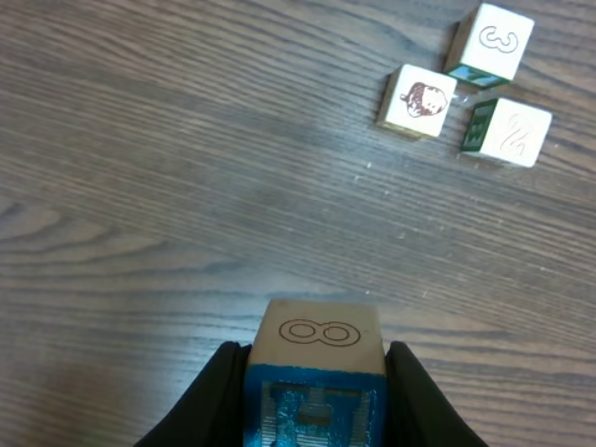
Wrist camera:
Split the photo with one vertical cut so the numbered block at x=314, y=379 and the cube at x=509, y=124 land in different parts: is the numbered block at x=314, y=379 in the right or left part?
=> left
If this photo were mirrored horizontally, which would appear on the right, the numbered block at x=314, y=379 or the cube at x=509, y=124?
=> the numbered block
If a flash went off at the camera, which object would its light reach first, the numbered block at x=314, y=379 or the cube at x=509, y=124?
=> the numbered block
After mirroring the image left-to-right, which would appear higher, the cube at x=509, y=124 or the numbered block at x=314, y=379?
=> the cube
If an editor dragged the two together until they overlapped, respecting occlusion by depth, which of the cube at x=509, y=124 or the numbered block at x=314, y=379 would stay fully visible?
=> the numbered block
